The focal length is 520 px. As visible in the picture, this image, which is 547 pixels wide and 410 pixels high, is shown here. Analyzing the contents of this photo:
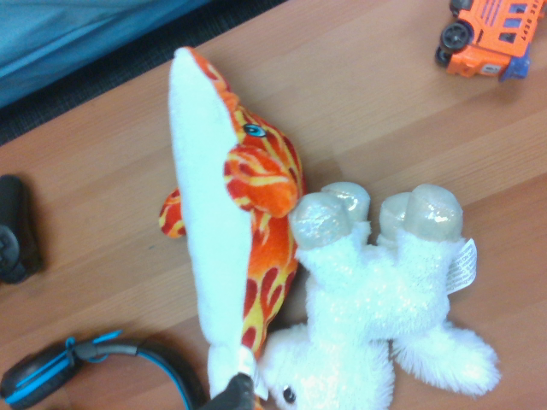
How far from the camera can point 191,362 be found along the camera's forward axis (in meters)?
0.448

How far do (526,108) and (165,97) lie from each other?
0.968 ft

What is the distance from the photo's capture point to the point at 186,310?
0.451m

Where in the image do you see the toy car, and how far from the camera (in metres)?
(487, 34), 0.357 metres

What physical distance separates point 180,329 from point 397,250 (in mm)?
206

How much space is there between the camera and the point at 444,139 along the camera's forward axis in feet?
1.319

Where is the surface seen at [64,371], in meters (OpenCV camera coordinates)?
(-0.175, 0.143, 0.437)

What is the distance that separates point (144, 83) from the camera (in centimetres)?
46.7

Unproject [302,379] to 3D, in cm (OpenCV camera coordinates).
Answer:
(2.0, 12.5, 36.3)

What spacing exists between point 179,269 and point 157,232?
38 mm

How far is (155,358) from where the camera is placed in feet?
1.401

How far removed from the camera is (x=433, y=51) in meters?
0.407

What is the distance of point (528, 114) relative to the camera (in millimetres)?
391

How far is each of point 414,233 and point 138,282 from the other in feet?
0.815

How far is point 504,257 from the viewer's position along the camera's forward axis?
38.9 centimetres

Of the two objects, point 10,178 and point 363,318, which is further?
point 10,178
